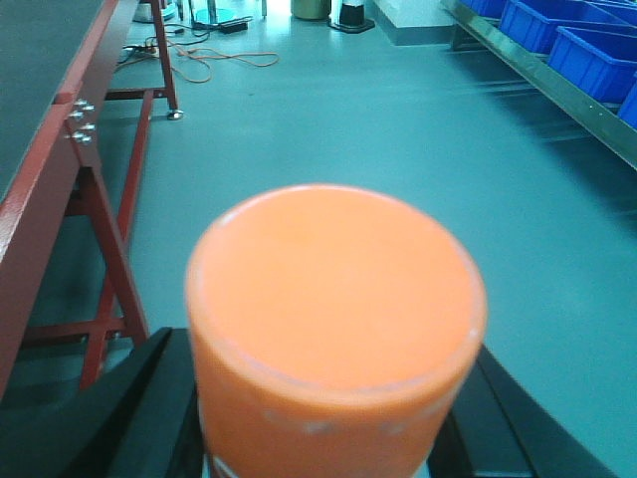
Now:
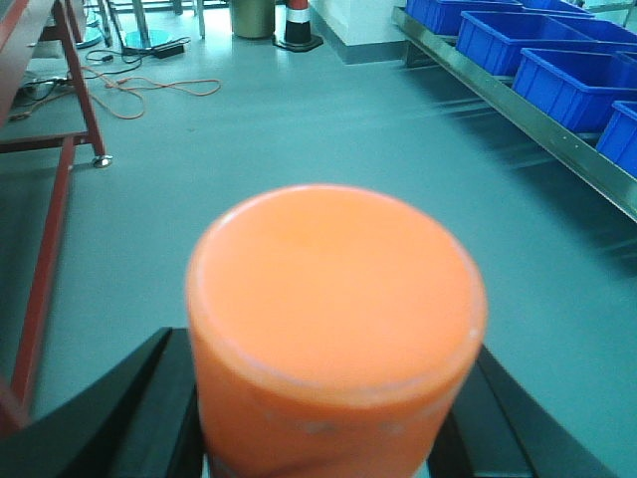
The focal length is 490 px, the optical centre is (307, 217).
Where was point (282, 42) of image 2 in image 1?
[336, 24]
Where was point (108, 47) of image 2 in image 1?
[181, 21]
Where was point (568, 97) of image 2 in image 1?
[597, 69]
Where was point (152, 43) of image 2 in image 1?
[219, 20]
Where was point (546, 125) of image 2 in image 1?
[575, 97]
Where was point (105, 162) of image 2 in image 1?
[176, 116]
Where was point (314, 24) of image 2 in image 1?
[367, 8]
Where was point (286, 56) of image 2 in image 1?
[339, 36]
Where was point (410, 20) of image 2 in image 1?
[458, 4]
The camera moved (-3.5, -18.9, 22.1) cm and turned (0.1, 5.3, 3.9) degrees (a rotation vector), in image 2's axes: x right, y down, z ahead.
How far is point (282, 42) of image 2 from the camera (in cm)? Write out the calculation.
Match in image 1: (336, 24)
Lens distortion: small
Without the rotation = (336, 24) rotated by (-0.1, -5.3, -3.9) degrees = (278, 25)
Disparity in y = 25 - 42 = -17 px
Pixels from centre = 25 - 217 = -192 px
Depth = (focal length * move down - pixels from centre * move ahead) / disparity = (490 * (-18.9) - (-192) * 22.1) / (-17) = (-9261 - (-4243.2)) / (-17) = -5017.8 / (-17) = 295.2 cm
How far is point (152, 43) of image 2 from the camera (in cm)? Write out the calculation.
Match in image 1: (219, 20)
Lens distortion: small
Without the rotation = (219, 20) rotated by (-0.1, -5.3, -3.9) degrees = (158, 25)
Disparity in y = 25 - 43 = -18 px
Pixels from centre = 25 - 217 = -192 px
Depth = (focal length * move down - pixels from centre * move ahead) / disparity = (490 * (-18.9) - (-192) * 22.1) / (-18) = (-9261 - (-4243.2)) / (-18) = -5017.8 / (-18) = 278.8 cm
